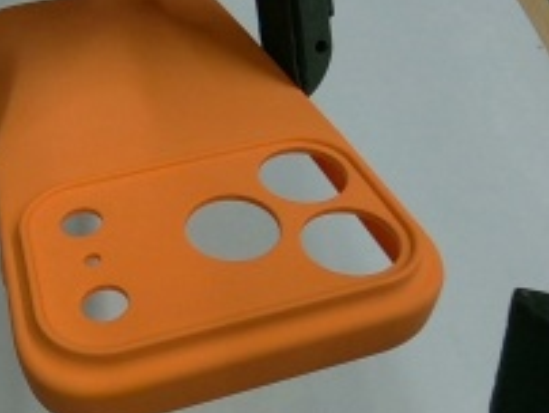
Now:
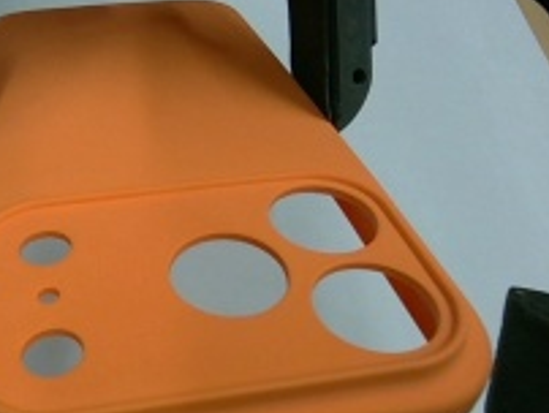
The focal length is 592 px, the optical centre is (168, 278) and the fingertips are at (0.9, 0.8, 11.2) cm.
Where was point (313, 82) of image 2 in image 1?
[282, 54]
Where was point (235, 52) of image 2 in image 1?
[210, 31]
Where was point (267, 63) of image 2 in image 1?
[240, 39]
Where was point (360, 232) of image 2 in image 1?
[334, 182]
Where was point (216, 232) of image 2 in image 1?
[217, 194]
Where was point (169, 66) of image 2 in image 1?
[156, 50]
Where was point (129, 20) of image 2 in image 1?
[110, 8]
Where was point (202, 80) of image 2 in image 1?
[186, 60]
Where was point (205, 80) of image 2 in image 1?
[188, 60]
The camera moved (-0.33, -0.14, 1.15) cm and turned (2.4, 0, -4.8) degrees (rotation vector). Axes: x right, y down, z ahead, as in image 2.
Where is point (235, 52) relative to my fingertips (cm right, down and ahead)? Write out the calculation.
Same point in image 1: (210, 31)
Lens distortion: small
With the camera's turn undone = (210, 31) rotated by (-2.4, 0, 4.8) degrees = (228, 64)
Parallax in y = 64 − 52 = 12 px
Pixels from centre = 64 − 278 = -214 px
Depth = (focal length × move down − pixels from centre × move ahead) ÷ parallax = (592 × (-0.14) − (-214) × 1.15) ÷ 12 = (-82.88 − (-246.1)) ÷ 12 = 163.22 ÷ 12 = 13.6 cm
Right of the camera = (x − centre x) × depth ÷ focal length = (235 − 168) × 13.6 ÷ 592 = 1.5 cm
Down from the camera = (y − centre y) × depth ÷ focal length = (52 − 278) × 13.6 ÷ 592 = -5.2 cm
From the fingertips = (right, down, depth) − fingertips = (1.5, -5.2, 13.6) − (0.9, 0.8, 11.2) = (0.6, -6.0, 2.4) cm
Between the fingers? no
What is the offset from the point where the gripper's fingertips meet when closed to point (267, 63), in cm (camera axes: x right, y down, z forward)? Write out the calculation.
Same point in image 1: (240, 39)
Lens distortion: small
With the camera's turn undone = (240, 39) rotated by (-2.4, 0, 4.8) degrees = (257, 74)
Parallax in y = 74 − 63 = 11 px
Pixels from centre = 74 − 278 = -204 px
Depth = (focal length × move down − pixels from centre × move ahead) ÷ parallax = (592 × (-0.14) − (-204) × 1.15) ÷ 11 = (-82.88 − (-234.6)) ÷ 11 = 151.72 ÷ 11 = 13.8 cm
Right of the camera = (x − centre x) × depth ÷ focal length = (267 − 168) × 13.8 ÷ 592 = 2.3 cm
Down from the camera = (y − centre y) × depth ÷ focal length = (63 − 278) × 13.8 ÷ 592 = -5.0 cm
From the fingertips = (right, down, depth) − fingertips = (2.3, -5.0, 13.8) − (0.9, 0.8, 11.2) = (1.4, -5.8, 2.6) cm
Between the fingers? no
